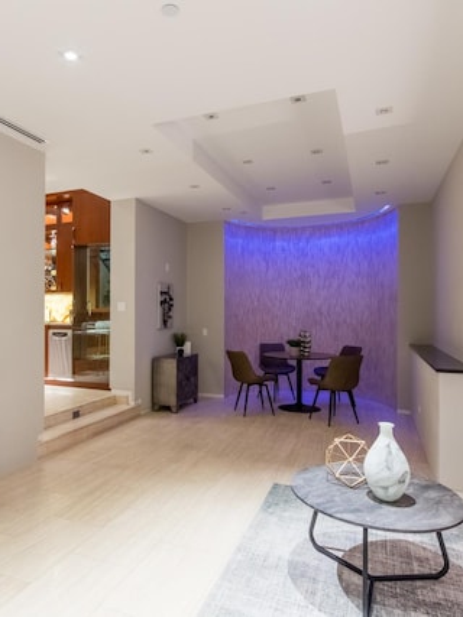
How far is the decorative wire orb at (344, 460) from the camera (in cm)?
256.4
